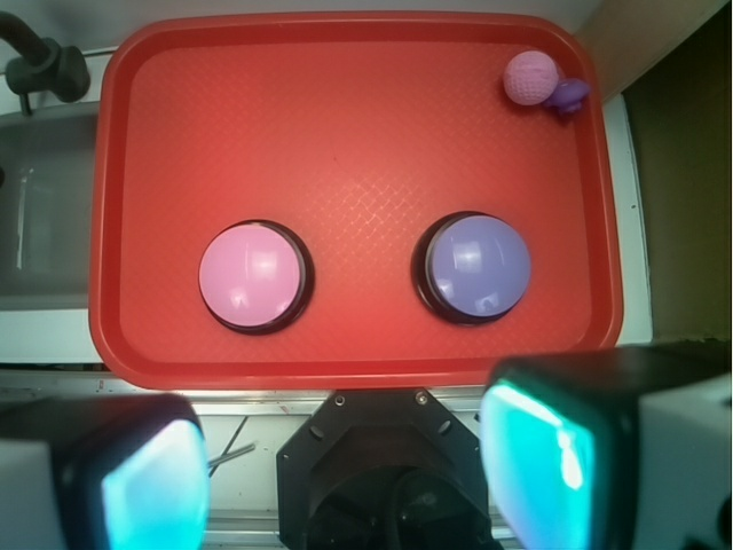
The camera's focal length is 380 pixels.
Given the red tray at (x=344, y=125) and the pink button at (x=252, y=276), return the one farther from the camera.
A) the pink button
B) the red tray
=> B) the red tray
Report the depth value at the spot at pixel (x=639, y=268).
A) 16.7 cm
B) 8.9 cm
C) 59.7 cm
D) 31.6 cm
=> D) 31.6 cm
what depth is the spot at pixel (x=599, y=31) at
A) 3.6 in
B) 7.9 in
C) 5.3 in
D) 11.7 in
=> D) 11.7 in
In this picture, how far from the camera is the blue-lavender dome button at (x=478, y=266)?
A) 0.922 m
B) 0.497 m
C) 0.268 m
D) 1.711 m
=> C) 0.268 m
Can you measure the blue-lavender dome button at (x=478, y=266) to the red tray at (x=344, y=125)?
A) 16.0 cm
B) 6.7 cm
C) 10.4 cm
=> A) 16.0 cm
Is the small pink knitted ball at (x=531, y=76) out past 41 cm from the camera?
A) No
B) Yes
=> A) No
